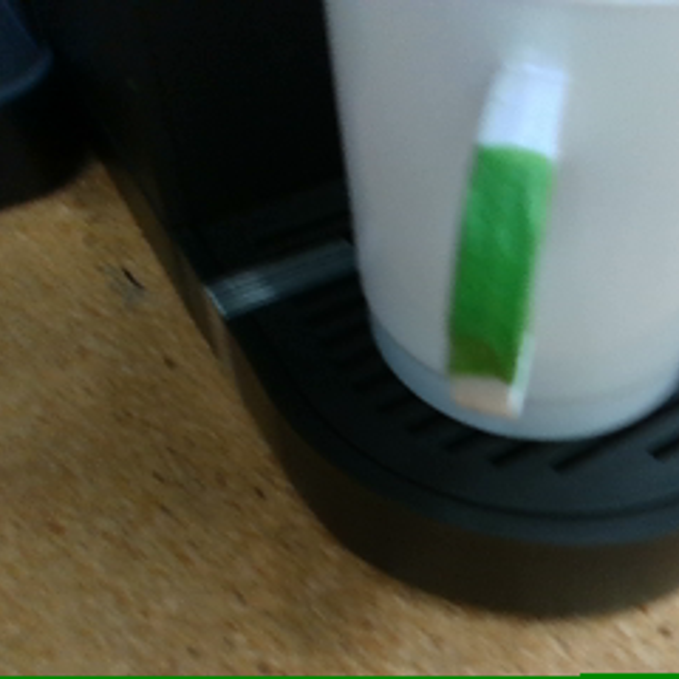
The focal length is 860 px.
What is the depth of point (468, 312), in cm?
8.5
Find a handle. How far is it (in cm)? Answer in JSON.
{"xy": [516, 148], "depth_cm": 8.4}
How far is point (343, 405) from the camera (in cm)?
15.7
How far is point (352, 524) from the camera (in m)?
0.160
